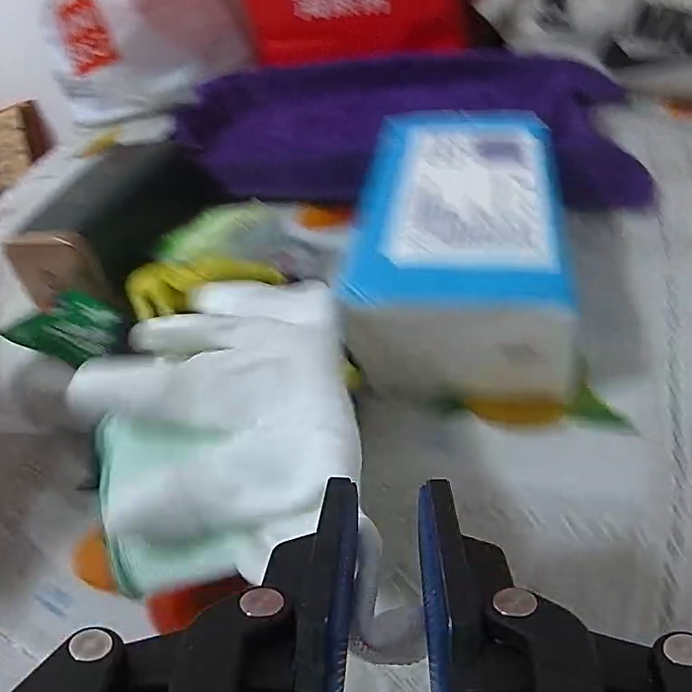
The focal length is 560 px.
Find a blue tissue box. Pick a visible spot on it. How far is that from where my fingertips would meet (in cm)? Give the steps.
Where the fingertips would meet: pixel (392, 506), depth ≈ 12.9 cm
Blue tissue box: pixel (453, 292), depth ≈ 19.8 cm
Forward = object depth - fingertip depth = 19.8 - 12.9 = 6.9 cm
Right of the fingertips ≈ 2.3 cm
Down from the fingertips ≈ -5.9 cm
Straight-line distance = sqrt(forward^2 + right^2 + down^2) = sqrt(6.9^2 + 2.3^2 + (-5.9)^2) = 9.4 cm
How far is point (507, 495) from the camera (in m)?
0.200
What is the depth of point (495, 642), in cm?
7.2
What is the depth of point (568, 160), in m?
0.305
